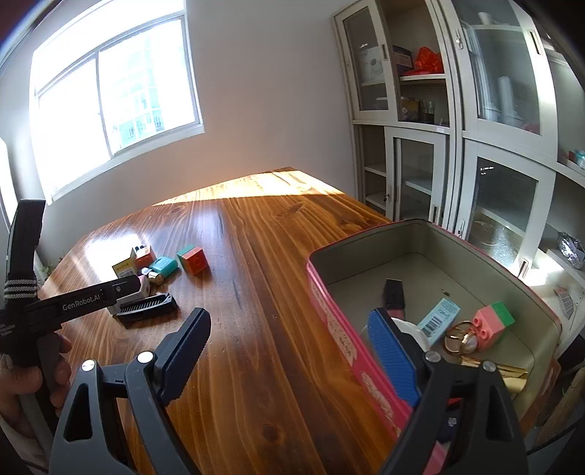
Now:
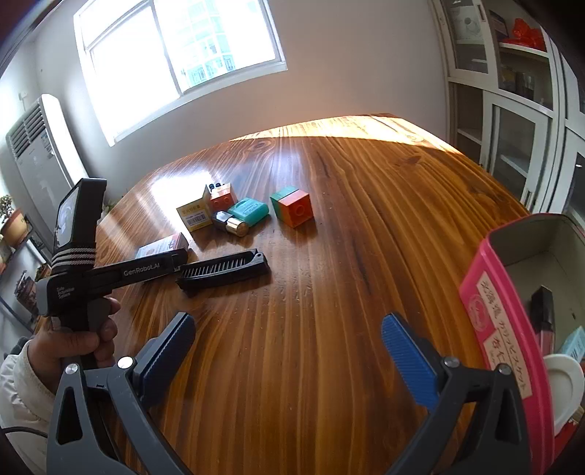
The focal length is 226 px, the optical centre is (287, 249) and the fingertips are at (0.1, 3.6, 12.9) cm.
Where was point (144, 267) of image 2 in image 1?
[83, 300]
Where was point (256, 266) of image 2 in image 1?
[168, 304]
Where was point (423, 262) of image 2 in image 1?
[283, 284]
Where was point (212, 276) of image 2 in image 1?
[140, 311]
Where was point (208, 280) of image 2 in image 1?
[138, 315]
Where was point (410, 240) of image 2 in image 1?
[276, 271]
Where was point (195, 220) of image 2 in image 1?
[126, 275]
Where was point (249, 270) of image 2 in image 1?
[164, 308]
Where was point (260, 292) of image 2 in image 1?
[171, 323]
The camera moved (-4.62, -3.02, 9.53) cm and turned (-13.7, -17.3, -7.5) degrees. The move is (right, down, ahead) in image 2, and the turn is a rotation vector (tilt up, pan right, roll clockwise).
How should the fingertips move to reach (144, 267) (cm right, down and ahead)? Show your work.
In image 1: (83, 300)
Lens distortion: too large to triangulate
Depth ≈ 16.3 cm
Right of the camera ≈ -12.1 cm
Down from the camera ≈ 1.5 cm
Offset = (right, down, depth) − fingertips = (-12.1, 1.5, 16.3) − (0.1, 3.6, 12.9) = (-12.2, -2.1, 3.4) cm
If I closed now, would that point be between the fingertips? no
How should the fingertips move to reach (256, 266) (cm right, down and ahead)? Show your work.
In image 1: (168, 304)
Lens distortion: too large to triangulate
Depth ≈ 21.0 cm
Right of the camera = (x − centre x) × depth / focal length = (256 − 287) × 21.0 / 226 = -2.9 cm
Down from the camera = (y − centre y) × depth / focal length = (266 − 249) × 21.0 / 226 = 1.6 cm
Offset = (right, down, depth) − fingertips = (-2.9, 1.6, 21.0) − (0.1, 3.6, 12.9) = (-3.0, -2.0, 8.1) cm
If I closed now, would that point be between the fingertips? no
